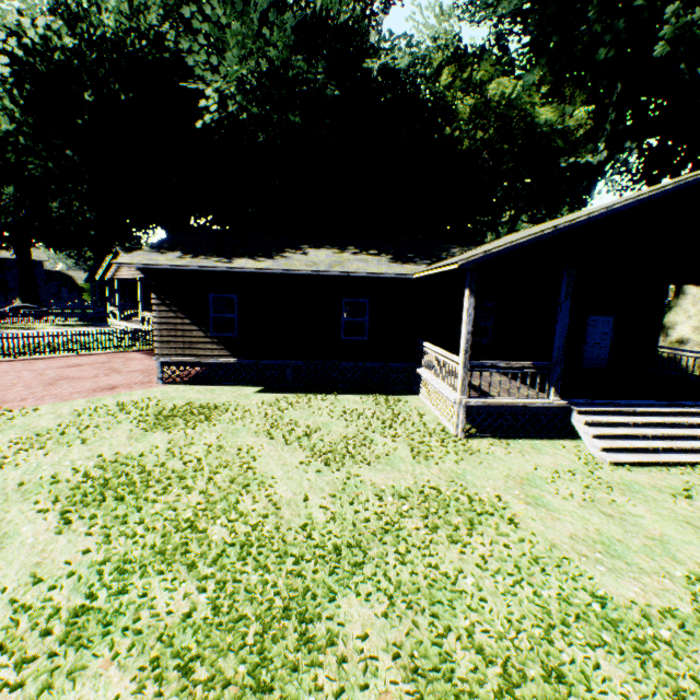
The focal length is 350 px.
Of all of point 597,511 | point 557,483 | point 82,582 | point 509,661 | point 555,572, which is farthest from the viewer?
point 557,483

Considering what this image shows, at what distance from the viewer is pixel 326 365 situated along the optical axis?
13938mm

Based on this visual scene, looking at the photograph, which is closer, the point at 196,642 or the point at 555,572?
the point at 196,642

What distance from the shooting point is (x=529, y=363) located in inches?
359

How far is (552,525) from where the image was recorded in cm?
574

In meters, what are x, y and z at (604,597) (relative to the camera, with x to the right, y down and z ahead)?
(3.13, 3.05, 4.31)

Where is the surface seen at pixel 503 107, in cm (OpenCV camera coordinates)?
(903, -1423, 2056)

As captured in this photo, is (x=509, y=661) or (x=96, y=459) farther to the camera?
(x=96, y=459)

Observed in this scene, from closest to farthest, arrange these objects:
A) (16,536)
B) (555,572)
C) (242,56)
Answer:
1. (555,572)
2. (16,536)
3. (242,56)

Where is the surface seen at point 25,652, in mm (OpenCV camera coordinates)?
(-3201, 2985, 3455)

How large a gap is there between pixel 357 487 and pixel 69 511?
475 cm

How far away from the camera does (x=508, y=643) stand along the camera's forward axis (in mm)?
3723

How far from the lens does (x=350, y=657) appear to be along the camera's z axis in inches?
139

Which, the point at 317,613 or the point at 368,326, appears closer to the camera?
the point at 317,613

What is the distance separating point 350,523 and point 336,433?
3.75 meters

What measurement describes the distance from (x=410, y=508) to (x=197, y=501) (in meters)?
3.66

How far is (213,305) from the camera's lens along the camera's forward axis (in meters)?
19.5

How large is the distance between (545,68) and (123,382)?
90.2 ft

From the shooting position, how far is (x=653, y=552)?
5.18m

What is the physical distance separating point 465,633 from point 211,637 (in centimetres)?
271

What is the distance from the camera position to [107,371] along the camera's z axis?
1546cm

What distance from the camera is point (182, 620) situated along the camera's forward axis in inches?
151

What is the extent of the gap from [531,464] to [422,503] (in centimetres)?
328
